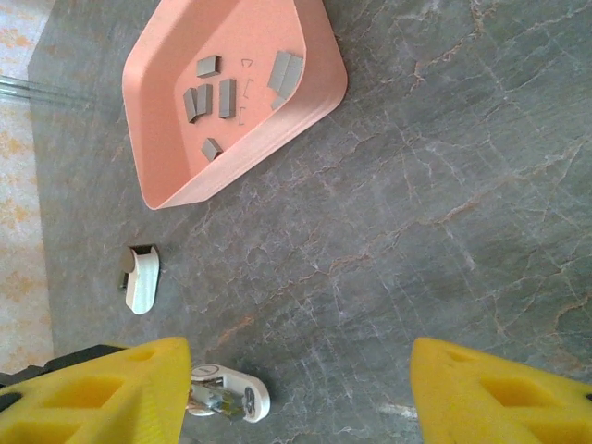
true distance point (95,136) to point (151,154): 23.1 cm
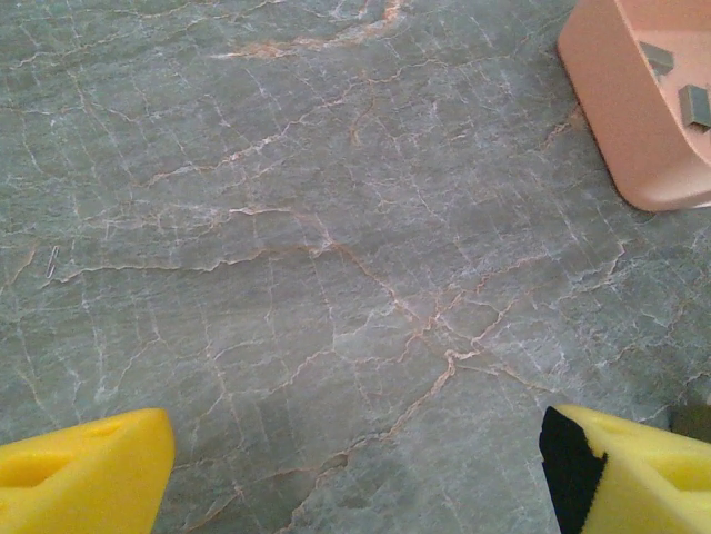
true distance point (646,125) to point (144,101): 21.8 cm
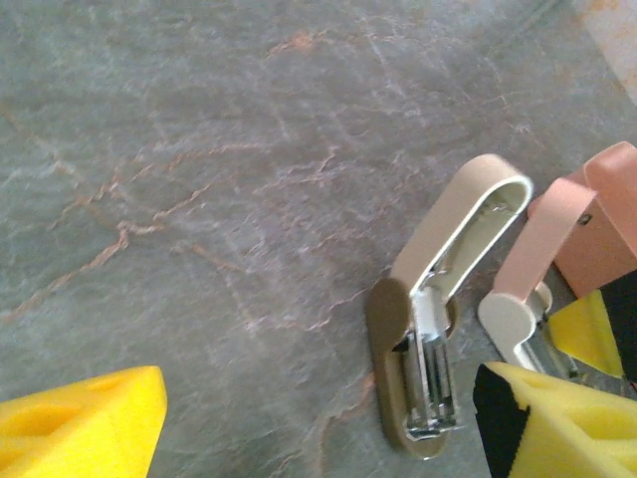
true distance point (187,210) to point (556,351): 20.8 cm
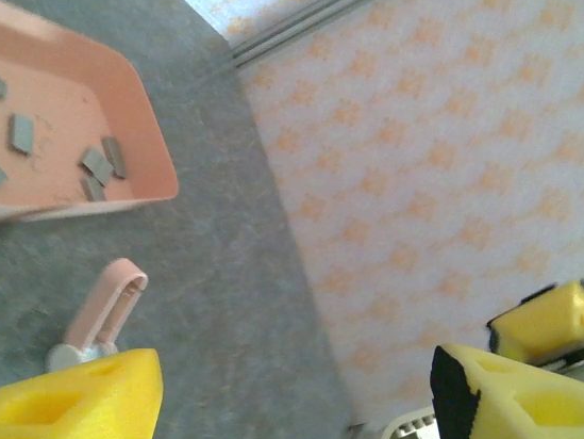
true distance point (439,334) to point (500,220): 21.0 cm
